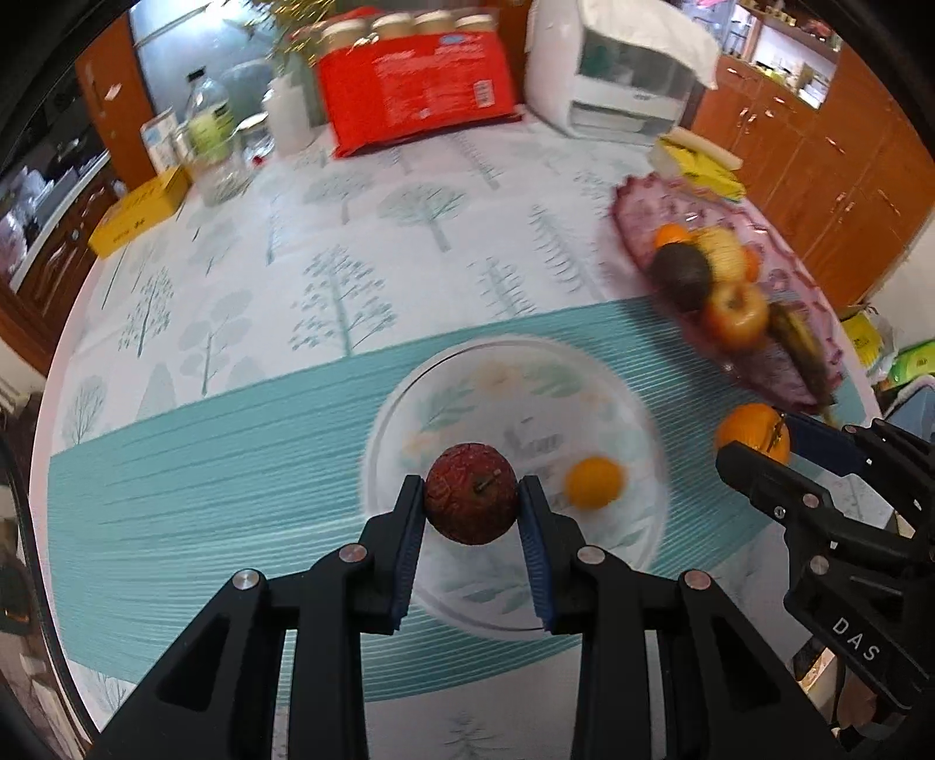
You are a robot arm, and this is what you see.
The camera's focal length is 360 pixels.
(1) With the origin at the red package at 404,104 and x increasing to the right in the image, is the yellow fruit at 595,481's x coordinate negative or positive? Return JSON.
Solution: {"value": "positive"}
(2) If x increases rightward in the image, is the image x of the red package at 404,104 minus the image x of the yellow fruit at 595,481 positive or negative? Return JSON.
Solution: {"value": "negative"}
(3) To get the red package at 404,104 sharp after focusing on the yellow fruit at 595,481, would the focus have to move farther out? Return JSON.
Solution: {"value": "yes"}
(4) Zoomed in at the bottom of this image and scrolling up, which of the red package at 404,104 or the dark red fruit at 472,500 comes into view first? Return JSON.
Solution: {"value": "the dark red fruit"}
